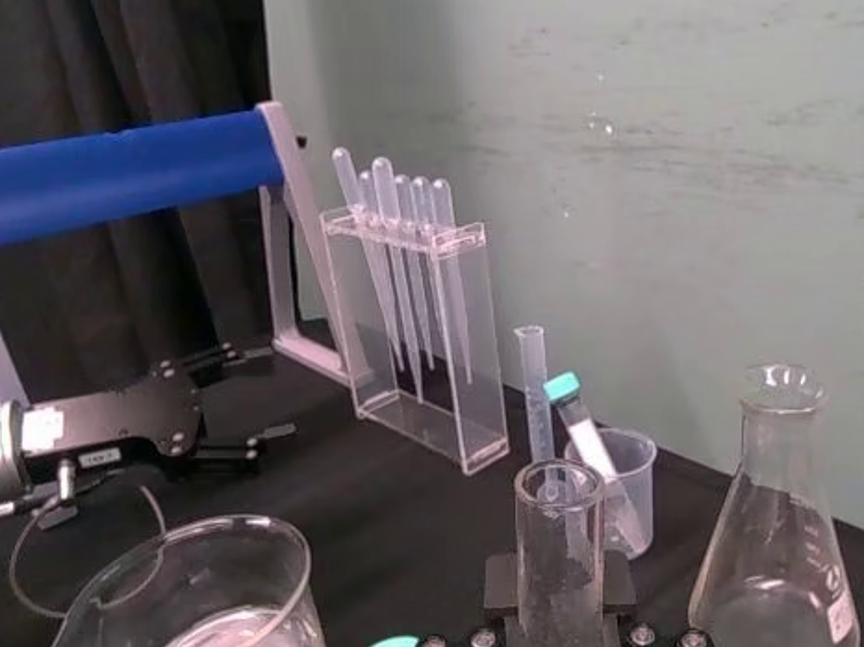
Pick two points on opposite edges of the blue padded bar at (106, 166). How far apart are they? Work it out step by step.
Physical span ≈ 6.6 cm
Edge pixels: (101, 135), (115, 217)
Span in pixels = √((115 − 101)² + (217 − 135)²) = 83 px
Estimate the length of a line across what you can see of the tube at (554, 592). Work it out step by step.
Physical span ≈ 1.7 cm
Edge pixels: (518, 592), (601, 592)
Span in pixels = 601 − 518 = 83 px
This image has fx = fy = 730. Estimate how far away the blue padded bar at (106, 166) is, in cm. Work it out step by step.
Distance from the camera = focal length × physical span ÷ span in pixels = 730 × 6.6 ÷ 83 = 58.0 cm
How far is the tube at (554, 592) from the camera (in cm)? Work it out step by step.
Distance from the camera = focal length × physical span ÷ span in pixels = 730 × 1.7 ÷ 83 = 15.0 cm
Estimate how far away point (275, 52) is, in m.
1.429
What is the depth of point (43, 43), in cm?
100.8
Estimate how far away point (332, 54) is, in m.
1.267
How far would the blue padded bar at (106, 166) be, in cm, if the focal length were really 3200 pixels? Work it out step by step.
Distance from the camera = focal length × physical span ÷ span in pixels = 3200 × 6.6 ÷ 83 = 254.5 cm
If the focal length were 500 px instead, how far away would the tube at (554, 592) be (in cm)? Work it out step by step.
Distance from the camera = focal length × physical span ÷ span in pixels = 500 × 1.7 ÷ 83 = 10.2 cm
